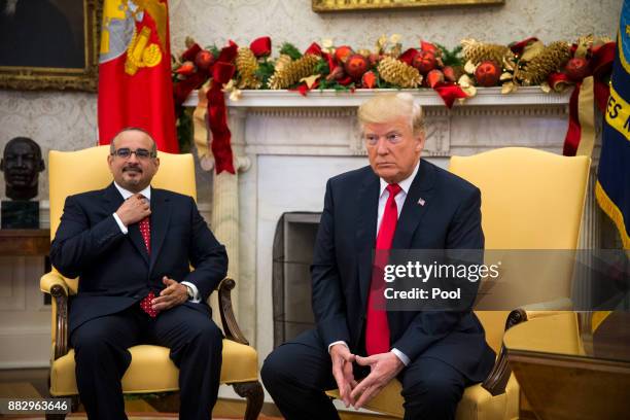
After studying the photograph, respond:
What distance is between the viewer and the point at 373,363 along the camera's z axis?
2594 mm

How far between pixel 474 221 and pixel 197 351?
3.74ft

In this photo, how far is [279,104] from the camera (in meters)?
4.39

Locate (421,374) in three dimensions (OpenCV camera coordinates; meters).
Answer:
(0.33, 0.51, 2.54)

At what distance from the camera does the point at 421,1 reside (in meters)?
4.48

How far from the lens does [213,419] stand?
4.09 meters

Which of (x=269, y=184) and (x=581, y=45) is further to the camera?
(x=269, y=184)

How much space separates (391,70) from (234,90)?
87 centimetres

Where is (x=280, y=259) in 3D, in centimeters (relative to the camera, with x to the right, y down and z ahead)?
(-20, 28, 466)

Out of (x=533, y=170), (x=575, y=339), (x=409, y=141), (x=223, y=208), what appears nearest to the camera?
(x=575, y=339)

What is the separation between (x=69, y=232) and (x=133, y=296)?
0.37m

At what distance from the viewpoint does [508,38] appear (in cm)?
441

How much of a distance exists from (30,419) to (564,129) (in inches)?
118

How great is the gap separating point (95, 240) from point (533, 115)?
7.48 feet

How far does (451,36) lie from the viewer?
451 cm

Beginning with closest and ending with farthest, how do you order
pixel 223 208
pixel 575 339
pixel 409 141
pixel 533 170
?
pixel 575 339 < pixel 409 141 < pixel 533 170 < pixel 223 208

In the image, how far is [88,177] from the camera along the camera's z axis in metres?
3.67

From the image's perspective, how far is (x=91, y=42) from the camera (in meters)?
4.91

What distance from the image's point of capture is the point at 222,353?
10.5ft

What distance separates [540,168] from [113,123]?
7.39 feet

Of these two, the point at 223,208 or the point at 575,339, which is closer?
the point at 575,339

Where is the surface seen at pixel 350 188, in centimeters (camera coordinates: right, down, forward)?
(13, -8, 292)

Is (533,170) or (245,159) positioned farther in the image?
(245,159)
